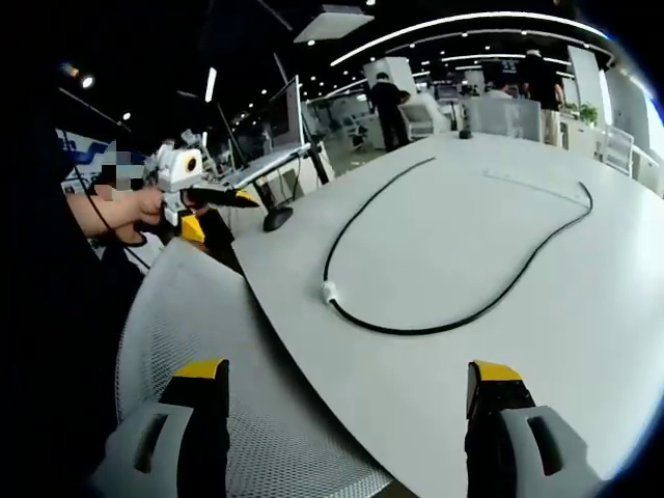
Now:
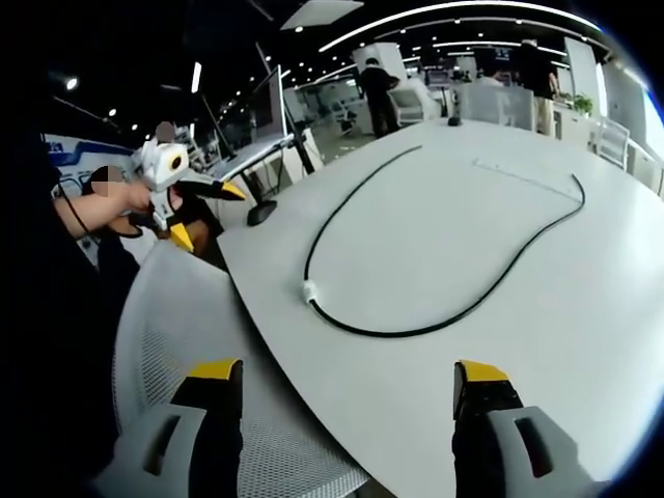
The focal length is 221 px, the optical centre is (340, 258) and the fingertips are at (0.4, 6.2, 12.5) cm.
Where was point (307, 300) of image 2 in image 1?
[327, 300]
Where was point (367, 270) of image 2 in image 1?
[385, 272]
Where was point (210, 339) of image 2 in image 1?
[223, 339]
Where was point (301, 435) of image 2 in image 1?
[318, 435]
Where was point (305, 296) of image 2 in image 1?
[325, 296]
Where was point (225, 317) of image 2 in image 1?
[239, 319]
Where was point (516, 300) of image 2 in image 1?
[529, 301]
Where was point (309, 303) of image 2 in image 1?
[329, 303]
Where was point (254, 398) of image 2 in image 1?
[269, 399]
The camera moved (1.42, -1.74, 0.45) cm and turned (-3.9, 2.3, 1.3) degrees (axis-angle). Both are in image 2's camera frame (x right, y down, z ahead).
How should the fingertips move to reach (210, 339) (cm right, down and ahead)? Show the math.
Match in image 1: (223, 339)
Lens distortion: too large to triangulate
Depth: about 24.5 cm
Right of the camera: about -17.6 cm
Down from the camera: about 11.0 cm
From the fingertips = (right, down, depth) - fingertips = (-17.6, 11.0, 24.5) - (0.4, 6.2, 12.5) = (-18.0, 4.8, 12.0) cm
Is that point where the fingertips would close? no
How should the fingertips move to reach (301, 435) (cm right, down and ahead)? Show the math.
Match in image 1: (318, 435)
Lens distortion: too large to triangulate
Depth: about 15.7 cm
Right of the camera: about -3.7 cm
Down from the camera: about 16.9 cm
From the fingertips = (right, down, depth) - fingertips = (-3.7, 16.9, 15.7) - (0.4, 6.2, 12.5) = (-4.1, 10.7, 3.2) cm
Is that point where the fingertips would close? no
